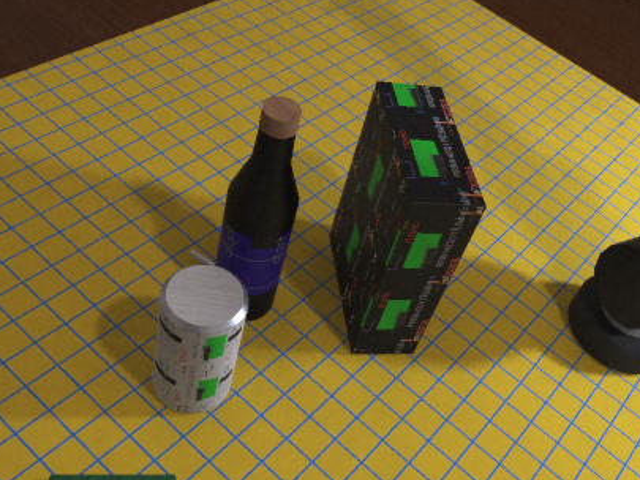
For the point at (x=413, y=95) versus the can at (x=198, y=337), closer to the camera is the can at (x=198, y=337).
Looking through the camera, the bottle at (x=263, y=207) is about 24.9 in away.
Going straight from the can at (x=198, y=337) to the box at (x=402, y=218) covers 7.0 in.
